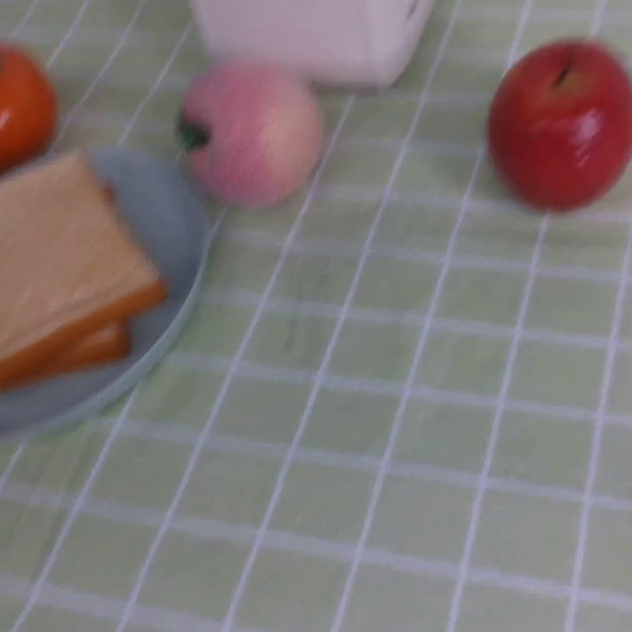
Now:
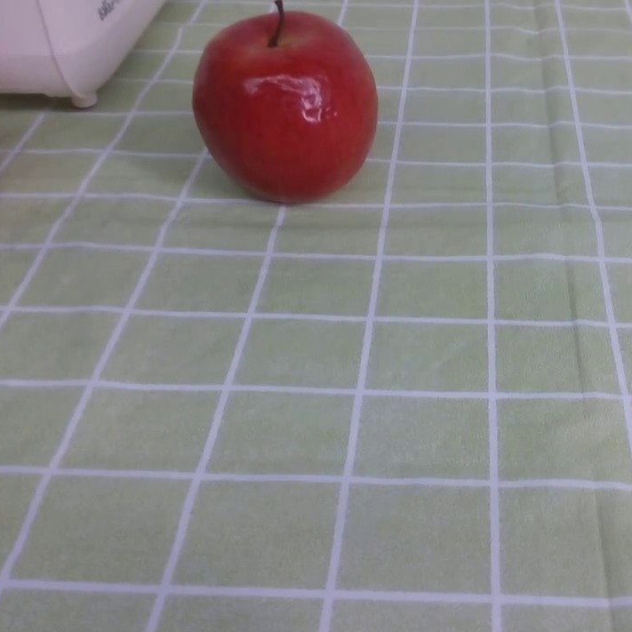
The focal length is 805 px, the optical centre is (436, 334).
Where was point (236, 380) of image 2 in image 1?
[507, 396]
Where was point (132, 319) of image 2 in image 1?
[431, 331]
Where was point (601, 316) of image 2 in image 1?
out of view
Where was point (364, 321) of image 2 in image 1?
[608, 345]
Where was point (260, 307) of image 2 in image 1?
[525, 324]
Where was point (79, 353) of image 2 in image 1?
[395, 358]
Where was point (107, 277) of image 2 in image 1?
[409, 287]
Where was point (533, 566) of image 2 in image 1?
out of view
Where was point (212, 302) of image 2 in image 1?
[488, 317]
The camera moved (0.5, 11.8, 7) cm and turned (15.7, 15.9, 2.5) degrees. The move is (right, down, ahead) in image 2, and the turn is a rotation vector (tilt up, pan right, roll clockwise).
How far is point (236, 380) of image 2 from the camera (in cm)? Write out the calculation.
In image 1: (507, 396)
Lens distortion: small
With the camera's turn undone = (507, 396) rotated by (-15.7, -15.9, -2.5) degrees = (286, 634)
Shift in y = 634 - 380 = 254 px
Pixels from centre = 634 - 334 = 300 px
Depth = (focal length * move down - pixels from centre * move ahead) / shift = (805 * 11.8 - 300 * 7) / 254 = (9499 - 2100) / 254 = 7399 / 254 = 29.1 cm
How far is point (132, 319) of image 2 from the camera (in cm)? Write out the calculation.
In image 1: (431, 331)
Lens distortion: small
With the camera's turn undone = (431, 331) rotated by (-15.7, -15.9, -2.5) degrees = (200, 569)
Shift in y = 569 - 319 = 250 px
Pixels from centre = 569 - 334 = 235 px
Depth = (focal length * move down - pixels from centre * move ahead) / shift = (805 * 11.8 - 235 * 7) / 250 = (9499 - 1645) / 250 = 7854 / 250 = 31.4 cm
